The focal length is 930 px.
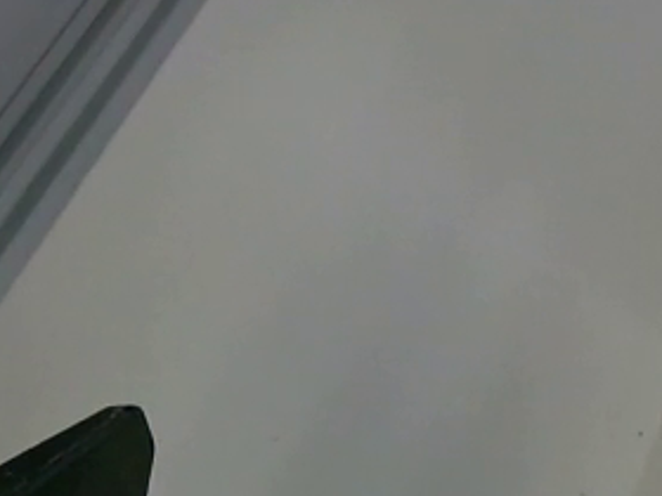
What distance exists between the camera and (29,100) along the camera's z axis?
0.482 m

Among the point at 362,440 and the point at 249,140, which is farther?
the point at 249,140

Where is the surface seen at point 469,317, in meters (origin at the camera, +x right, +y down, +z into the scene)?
(0.064, 0.032, 0.422)

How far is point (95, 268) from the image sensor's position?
0.427 metres

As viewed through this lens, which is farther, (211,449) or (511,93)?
(511,93)

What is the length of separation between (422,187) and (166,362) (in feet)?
0.476

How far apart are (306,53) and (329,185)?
74mm

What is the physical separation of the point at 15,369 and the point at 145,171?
0.108m

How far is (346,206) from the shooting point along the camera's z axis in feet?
1.449

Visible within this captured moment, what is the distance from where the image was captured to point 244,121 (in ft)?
1.501

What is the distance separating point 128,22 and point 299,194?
136 millimetres

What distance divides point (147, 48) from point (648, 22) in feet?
0.860

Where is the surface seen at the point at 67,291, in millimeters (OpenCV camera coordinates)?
(-117, 20, 423)

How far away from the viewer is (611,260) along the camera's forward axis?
43.6cm

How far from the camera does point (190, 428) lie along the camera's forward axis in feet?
1.312

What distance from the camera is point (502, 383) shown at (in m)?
0.411

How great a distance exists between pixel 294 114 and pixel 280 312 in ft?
0.335

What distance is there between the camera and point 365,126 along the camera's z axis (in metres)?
0.459

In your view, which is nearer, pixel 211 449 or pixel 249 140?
pixel 211 449

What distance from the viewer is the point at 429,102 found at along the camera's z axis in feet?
1.526

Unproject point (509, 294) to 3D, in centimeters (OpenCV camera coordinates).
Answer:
(8.4, 2.2, 42.8)
